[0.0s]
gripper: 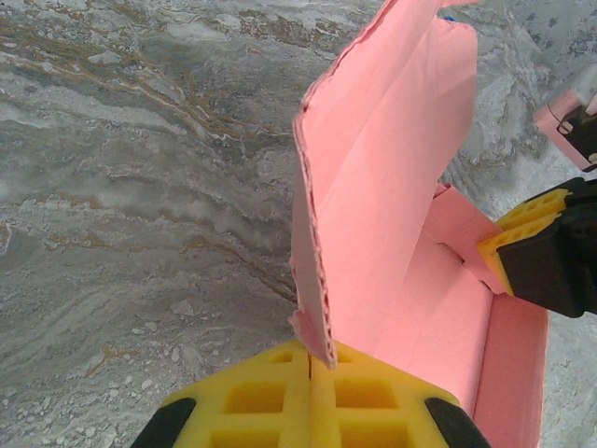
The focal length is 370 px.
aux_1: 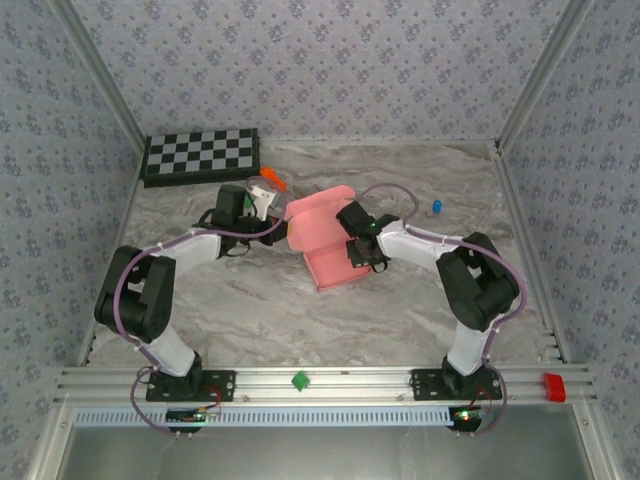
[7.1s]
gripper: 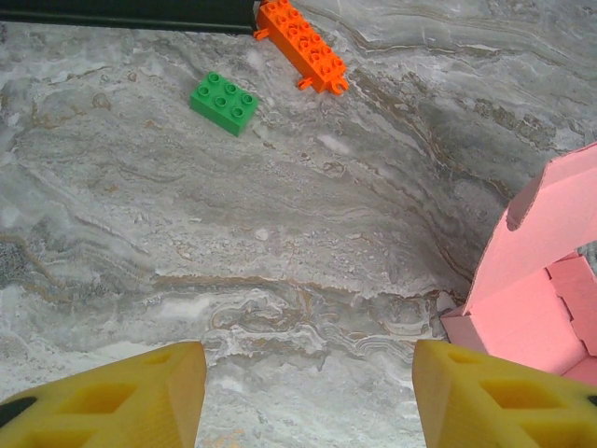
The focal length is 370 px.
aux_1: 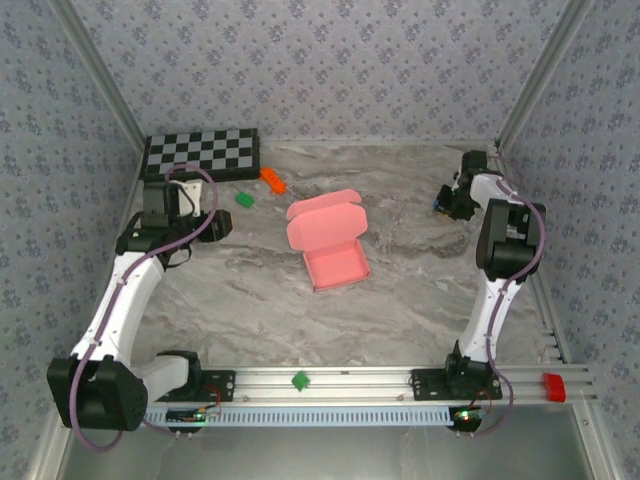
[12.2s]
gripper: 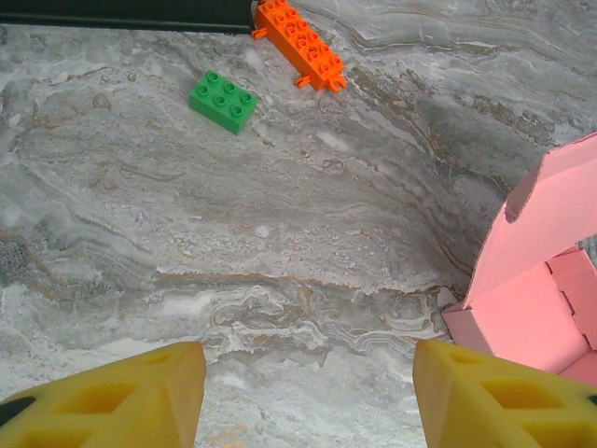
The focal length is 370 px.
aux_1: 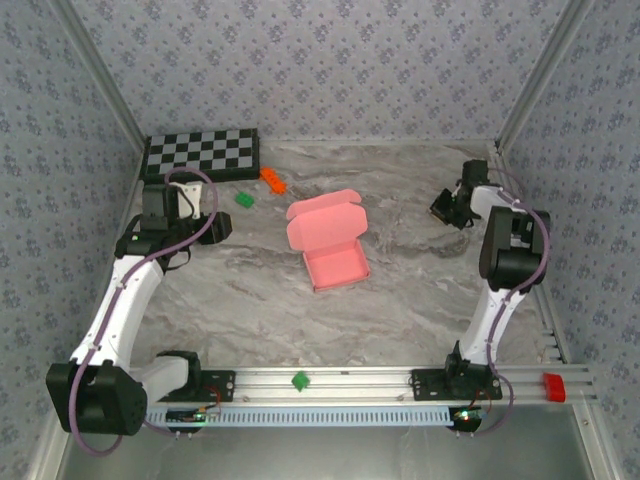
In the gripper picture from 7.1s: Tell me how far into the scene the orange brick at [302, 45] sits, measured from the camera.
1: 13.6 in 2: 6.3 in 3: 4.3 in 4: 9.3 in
1: 13.6 in
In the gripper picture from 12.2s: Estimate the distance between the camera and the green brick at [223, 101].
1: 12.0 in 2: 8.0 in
1: 12.0 in
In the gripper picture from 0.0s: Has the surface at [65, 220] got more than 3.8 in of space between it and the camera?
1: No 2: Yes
2: Yes
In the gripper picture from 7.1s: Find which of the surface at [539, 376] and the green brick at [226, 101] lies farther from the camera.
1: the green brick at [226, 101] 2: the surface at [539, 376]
1: the green brick at [226, 101]
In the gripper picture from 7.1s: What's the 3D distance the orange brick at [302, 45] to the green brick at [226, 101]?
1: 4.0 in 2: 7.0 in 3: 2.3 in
1: 4.0 in
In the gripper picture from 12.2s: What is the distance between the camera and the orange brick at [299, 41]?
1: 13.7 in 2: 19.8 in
1: 13.7 in
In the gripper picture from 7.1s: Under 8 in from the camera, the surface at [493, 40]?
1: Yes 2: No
2: No
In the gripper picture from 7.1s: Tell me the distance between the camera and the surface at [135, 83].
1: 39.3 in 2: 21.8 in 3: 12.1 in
3: 12.1 in
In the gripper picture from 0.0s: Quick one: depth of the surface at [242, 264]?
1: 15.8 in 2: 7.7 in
2: 7.7 in
